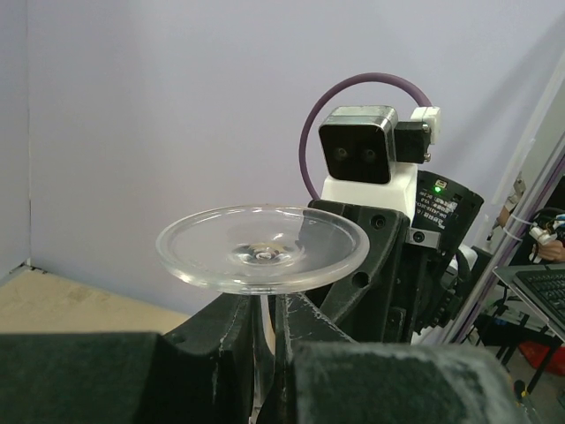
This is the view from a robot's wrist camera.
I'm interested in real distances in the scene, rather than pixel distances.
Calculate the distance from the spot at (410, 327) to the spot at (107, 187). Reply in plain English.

The straight-line distance between the spot at (410, 327) and the spot at (107, 187) is 30 inches.

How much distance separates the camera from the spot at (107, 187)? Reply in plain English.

The z-distance from the camera to the spot at (107, 187) is 30 inches.

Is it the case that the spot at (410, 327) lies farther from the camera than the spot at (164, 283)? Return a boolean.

False

